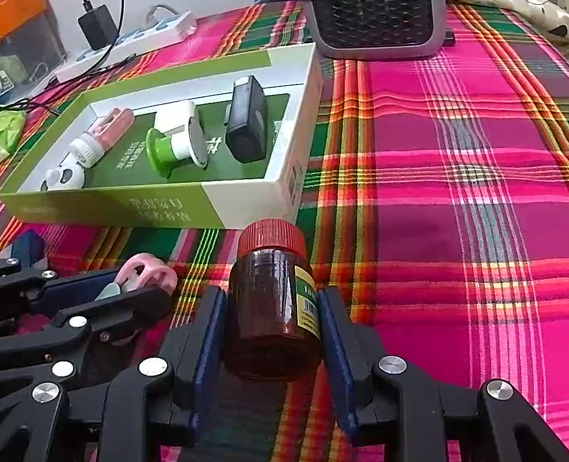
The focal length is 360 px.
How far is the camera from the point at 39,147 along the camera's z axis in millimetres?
263

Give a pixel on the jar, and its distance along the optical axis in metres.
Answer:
(273, 300), 0.108 metres

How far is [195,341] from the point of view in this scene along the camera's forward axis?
90mm

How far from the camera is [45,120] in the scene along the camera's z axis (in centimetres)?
39.4

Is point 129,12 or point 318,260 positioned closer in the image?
point 318,260

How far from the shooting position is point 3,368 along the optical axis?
0.089m

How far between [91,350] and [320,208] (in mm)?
126

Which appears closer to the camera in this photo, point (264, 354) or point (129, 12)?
point (264, 354)

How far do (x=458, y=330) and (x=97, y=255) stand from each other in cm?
19.9

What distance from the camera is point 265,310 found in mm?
106

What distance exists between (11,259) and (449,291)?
207 mm

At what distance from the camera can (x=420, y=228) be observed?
6.40 inches

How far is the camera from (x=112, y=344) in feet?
0.433

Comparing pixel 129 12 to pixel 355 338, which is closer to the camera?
pixel 355 338

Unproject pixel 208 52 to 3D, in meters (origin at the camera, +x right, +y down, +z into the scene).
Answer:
(-0.088, -0.208, 0.379)

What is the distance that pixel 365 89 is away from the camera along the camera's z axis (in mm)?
245

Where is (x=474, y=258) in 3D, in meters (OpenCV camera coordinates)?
(0.084, 0.013, 0.145)

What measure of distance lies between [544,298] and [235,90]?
22.0 cm
